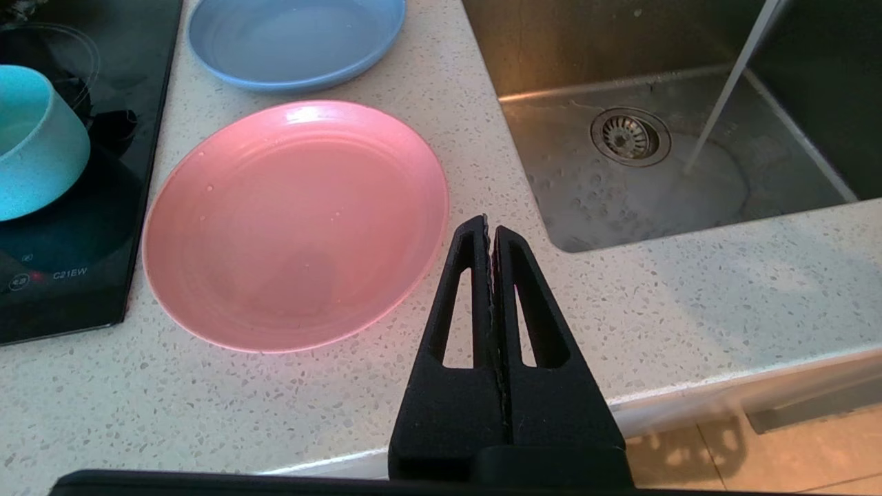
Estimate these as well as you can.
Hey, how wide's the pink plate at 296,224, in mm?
197 mm
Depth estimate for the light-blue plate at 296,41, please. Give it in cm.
42.8 cm
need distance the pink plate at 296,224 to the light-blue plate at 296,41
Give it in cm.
21.7 cm
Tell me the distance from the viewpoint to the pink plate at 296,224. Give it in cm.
31.6 cm
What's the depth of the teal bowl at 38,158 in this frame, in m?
0.292 m
